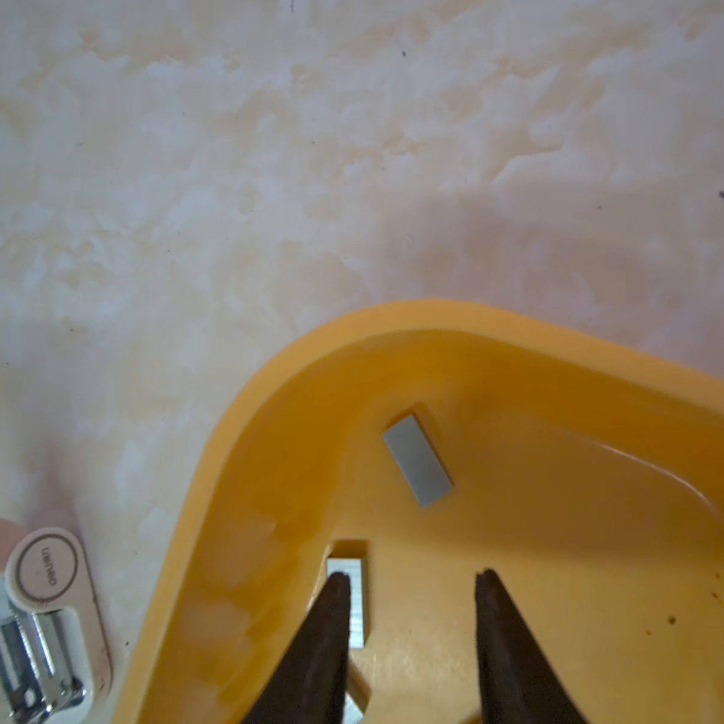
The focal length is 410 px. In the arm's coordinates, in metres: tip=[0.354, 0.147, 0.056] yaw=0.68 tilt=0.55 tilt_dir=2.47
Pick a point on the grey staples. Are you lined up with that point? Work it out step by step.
Grey staples: at (417, 460)
Where the gripper would land: (422, 530)
Offset right in the image ≈ -0.002 m
Offset up in the image ≈ 0.023 m
Image right, in the arm's axes = (cos(yaw), sin(yaw)) = (cos(0.68), sin(0.68)) = (0.778, 0.629)
Image up, in the arm's axes = (-sin(yaw), cos(yaw)) = (-0.629, 0.778)
Move = offset right × image right + offset up × image up = -0.002 × (0.778, 0.629) + 0.023 × (-0.629, 0.778) = (-0.016, 0.017) m
Target = tip + move = (0.354, 0.147) + (-0.016, 0.017) = (0.338, 0.164) m
Length of the move = √((-0.016)² + 0.017²) = 0.023 m
Lined up (within 0.02 m)? 0.023 ≥ 0.02, so no
